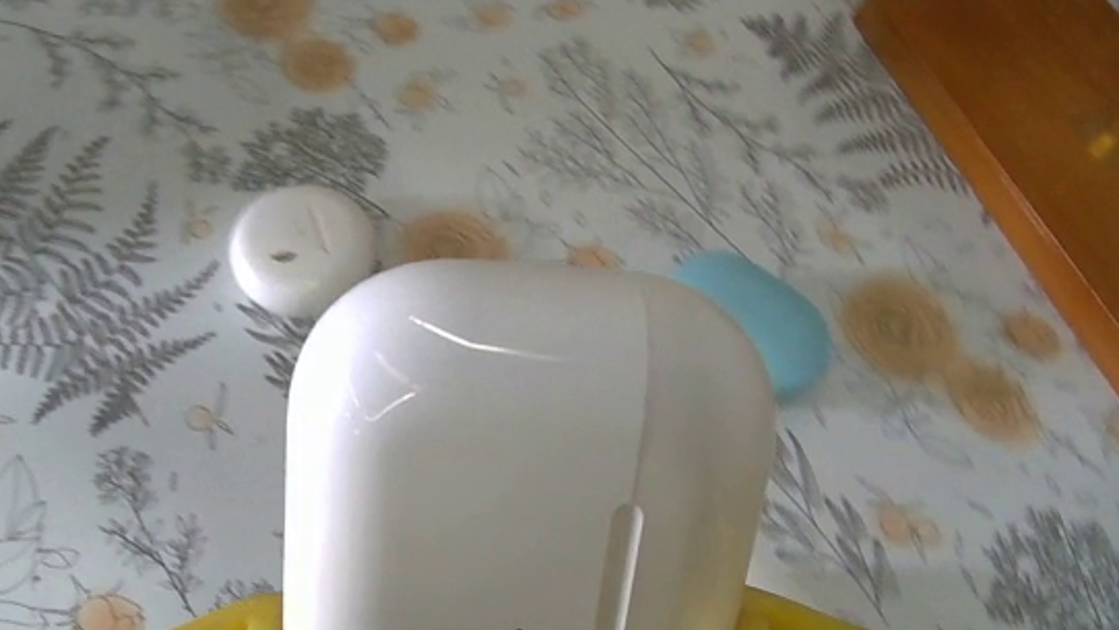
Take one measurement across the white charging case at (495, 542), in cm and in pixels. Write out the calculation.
Physical size ~ 4.2 cm
Edge pixels: (286, 537), (751, 550)
Apparent size = sqrt((751 - 286)**2 + (550 - 537)**2) = 465 px
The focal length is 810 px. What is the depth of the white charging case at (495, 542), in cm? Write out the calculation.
Depth = focal length * physical size / apparent size = 810 * 4.2 / 465 = 7.3 cm
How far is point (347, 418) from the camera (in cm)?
6.8
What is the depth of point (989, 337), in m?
0.310
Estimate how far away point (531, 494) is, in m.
0.068
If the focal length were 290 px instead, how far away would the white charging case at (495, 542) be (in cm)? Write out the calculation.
Depth = focal length * physical size / apparent size = 290 * 4.2 / 465 = 2.6 cm
